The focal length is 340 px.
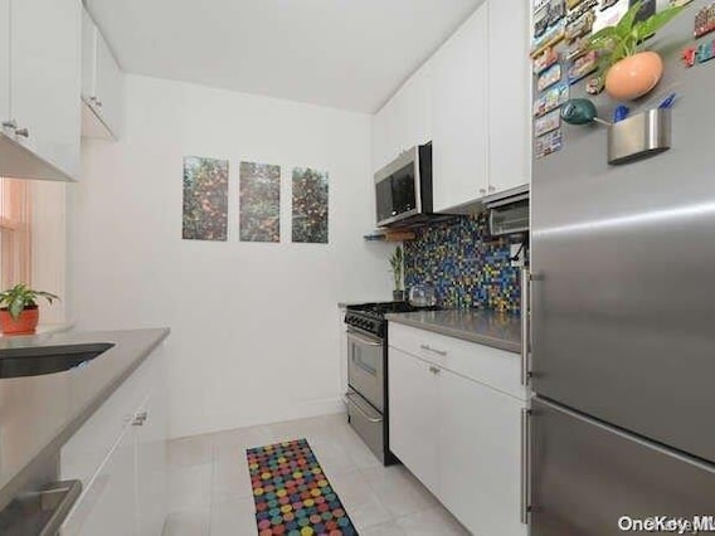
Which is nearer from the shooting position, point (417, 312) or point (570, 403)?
point (570, 403)

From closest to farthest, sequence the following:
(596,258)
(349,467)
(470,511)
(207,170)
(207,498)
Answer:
(596,258)
(470,511)
(207,498)
(349,467)
(207,170)

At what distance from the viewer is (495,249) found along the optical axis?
210 centimetres

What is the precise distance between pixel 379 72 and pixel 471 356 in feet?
6.63

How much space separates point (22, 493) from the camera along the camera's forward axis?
0.49 meters

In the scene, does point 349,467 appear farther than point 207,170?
No

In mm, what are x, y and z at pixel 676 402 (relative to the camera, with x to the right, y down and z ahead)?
(737, 311, 825)

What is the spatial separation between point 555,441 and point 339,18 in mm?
2199

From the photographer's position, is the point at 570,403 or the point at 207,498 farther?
the point at 207,498

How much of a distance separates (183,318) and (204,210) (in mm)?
822

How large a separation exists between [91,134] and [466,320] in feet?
8.53

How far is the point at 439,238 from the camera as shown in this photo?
262 centimetres

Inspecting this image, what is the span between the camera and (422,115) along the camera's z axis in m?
2.25

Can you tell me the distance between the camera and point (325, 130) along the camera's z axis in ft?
9.56

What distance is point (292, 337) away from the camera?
9.12 ft

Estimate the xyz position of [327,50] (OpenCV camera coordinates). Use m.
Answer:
(-0.19, -1.37, 2.15)

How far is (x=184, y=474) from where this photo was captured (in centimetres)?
197

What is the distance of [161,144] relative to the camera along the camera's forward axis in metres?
2.41

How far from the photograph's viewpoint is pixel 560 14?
116 cm

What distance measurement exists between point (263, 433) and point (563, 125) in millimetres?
2586

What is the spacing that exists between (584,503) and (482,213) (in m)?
1.55

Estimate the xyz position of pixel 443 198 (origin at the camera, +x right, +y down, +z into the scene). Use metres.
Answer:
(0.50, -0.41, 2.03)

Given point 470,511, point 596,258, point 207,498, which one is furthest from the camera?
point 207,498
